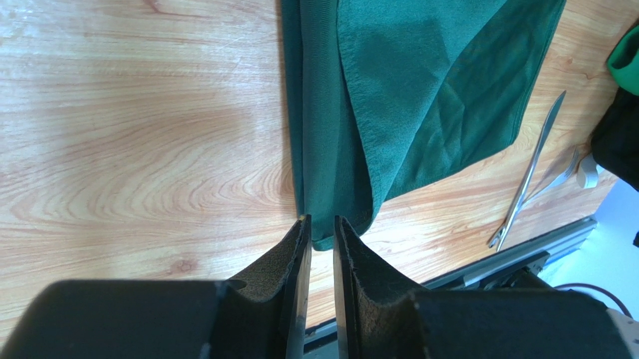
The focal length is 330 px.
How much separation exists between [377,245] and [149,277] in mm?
184

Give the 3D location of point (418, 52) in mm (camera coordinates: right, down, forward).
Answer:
(58, -81, 199)

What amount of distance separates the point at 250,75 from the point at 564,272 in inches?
34.23

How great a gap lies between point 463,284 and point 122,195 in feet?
1.435

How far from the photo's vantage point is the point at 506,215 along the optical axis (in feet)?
1.355

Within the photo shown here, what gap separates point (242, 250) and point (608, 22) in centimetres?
38.5

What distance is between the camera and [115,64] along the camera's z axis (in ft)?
0.420

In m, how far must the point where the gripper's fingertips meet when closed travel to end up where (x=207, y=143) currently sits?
0.072

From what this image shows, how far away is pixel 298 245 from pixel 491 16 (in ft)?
0.700

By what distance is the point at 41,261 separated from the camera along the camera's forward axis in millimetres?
152

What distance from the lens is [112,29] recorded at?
12.2 centimetres

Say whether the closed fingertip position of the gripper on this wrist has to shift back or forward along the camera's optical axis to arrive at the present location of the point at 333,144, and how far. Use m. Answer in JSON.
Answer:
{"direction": "forward", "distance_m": 0.045}

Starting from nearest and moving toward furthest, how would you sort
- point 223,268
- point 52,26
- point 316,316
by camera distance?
point 52,26 → point 223,268 → point 316,316

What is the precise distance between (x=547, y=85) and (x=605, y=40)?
0.266 ft

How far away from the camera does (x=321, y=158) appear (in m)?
0.193

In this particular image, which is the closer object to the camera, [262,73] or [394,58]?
[262,73]

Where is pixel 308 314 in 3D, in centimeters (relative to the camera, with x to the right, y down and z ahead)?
(-1.4, 12.0, 29.4)

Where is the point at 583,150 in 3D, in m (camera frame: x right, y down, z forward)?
(0.350, -0.044, 0.433)

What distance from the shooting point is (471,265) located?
442mm

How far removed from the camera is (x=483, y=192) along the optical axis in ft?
1.141

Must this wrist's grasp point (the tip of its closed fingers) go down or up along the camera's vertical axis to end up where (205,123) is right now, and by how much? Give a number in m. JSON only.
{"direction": "up", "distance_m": 0.048}

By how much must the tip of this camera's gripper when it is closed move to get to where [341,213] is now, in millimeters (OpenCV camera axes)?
(13, 2, 79)

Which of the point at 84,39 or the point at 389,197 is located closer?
the point at 84,39

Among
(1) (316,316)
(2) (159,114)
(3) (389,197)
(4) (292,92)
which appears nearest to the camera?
(2) (159,114)

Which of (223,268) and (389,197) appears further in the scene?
(389,197)

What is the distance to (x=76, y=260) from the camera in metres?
0.160

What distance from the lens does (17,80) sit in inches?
4.57
